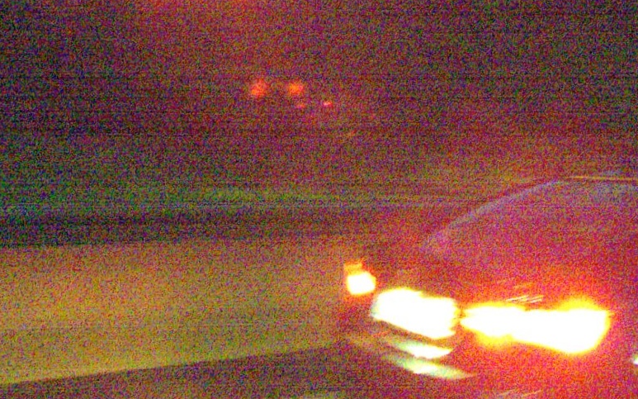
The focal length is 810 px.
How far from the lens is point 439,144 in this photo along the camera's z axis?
35705 mm

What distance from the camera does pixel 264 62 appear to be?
37234 millimetres

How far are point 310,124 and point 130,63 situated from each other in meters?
7.78

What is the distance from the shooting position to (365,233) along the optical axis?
289cm

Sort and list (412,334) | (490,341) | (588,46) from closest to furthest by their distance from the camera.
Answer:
(412,334)
(490,341)
(588,46)

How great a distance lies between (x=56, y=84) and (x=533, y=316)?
31.2 meters

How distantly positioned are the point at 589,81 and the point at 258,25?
67.9ft

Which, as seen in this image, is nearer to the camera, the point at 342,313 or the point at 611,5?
the point at 342,313

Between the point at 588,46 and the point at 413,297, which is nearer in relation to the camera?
the point at 413,297

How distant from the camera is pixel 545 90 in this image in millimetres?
39769

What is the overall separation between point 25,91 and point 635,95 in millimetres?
34729

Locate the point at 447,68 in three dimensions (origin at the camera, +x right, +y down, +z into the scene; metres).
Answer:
(6.98, -6.80, 43.29)

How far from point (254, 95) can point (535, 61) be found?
23.0 metres

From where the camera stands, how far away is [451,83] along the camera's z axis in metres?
41.8

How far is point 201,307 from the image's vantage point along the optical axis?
2212 millimetres

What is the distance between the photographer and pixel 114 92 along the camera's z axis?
3132 centimetres

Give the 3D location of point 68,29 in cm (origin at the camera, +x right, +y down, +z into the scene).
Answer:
(-1028, -676, 3411)

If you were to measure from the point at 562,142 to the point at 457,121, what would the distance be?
578 centimetres

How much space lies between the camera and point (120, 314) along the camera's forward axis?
2078 millimetres

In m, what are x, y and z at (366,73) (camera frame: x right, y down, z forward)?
(2.38, -5.89, 39.37)

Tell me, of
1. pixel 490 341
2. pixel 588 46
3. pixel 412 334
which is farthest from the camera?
pixel 588 46

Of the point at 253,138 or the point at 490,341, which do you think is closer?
the point at 490,341

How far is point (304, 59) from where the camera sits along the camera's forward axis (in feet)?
129
